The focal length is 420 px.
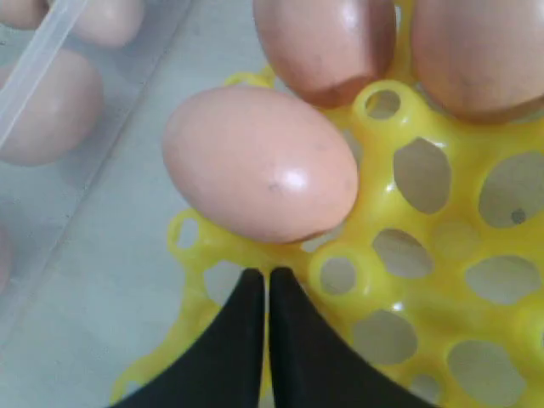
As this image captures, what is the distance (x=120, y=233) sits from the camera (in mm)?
189

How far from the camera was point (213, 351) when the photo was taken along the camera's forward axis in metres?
0.076

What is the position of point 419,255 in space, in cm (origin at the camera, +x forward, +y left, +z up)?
(14.2, -5.0, -2.3)

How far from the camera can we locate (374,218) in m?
0.116

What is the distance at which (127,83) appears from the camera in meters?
0.205

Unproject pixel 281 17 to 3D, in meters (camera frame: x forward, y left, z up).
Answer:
(0.115, -0.003, 0.046)

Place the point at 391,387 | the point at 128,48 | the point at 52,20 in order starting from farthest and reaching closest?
1. the point at 128,48
2. the point at 52,20
3. the point at 391,387

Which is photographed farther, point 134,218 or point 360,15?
point 134,218

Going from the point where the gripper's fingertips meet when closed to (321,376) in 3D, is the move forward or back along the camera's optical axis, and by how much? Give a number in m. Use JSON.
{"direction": "back", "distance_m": 0.052}

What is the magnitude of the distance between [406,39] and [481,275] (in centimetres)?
7.7

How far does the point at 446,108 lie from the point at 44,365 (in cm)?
18.7

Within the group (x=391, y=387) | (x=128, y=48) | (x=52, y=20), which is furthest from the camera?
(x=128, y=48)

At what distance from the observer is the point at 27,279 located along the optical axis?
19.7 centimetres

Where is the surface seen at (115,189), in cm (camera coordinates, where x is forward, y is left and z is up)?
(19.7, 7.3, -0.1)

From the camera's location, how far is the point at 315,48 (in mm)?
114

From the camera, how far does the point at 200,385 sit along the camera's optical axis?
65 mm

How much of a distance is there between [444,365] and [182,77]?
0.163 m

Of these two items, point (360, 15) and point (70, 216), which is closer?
point (360, 15)

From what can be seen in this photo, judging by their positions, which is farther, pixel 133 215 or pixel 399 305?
pixel 133 215

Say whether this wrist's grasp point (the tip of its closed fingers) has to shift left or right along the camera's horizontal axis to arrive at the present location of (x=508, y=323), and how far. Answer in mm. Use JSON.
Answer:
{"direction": "right", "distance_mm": 59}

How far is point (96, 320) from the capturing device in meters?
0.179

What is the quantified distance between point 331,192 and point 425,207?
5.0 centimetres

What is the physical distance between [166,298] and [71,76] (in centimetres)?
9.8

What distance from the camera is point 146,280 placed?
17.8 cm

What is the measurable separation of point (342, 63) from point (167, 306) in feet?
0.383

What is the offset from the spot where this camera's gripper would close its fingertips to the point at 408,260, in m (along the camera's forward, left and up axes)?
(0.023, -0.047, 0.007)

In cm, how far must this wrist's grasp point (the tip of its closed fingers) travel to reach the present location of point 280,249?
1.4
